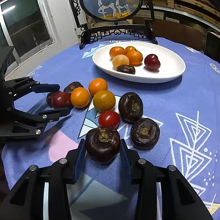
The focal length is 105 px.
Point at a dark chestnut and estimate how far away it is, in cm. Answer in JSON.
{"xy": [102, 143], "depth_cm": 11.0}
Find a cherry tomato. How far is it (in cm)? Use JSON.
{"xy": [109, 119], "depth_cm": 13.8}
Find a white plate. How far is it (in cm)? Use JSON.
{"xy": [176, 67], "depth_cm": 20.0}
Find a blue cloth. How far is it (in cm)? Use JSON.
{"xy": [187, 94], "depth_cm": 16.5}
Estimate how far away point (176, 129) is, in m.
0.132
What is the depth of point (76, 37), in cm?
117.8
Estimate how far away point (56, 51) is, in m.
1.099
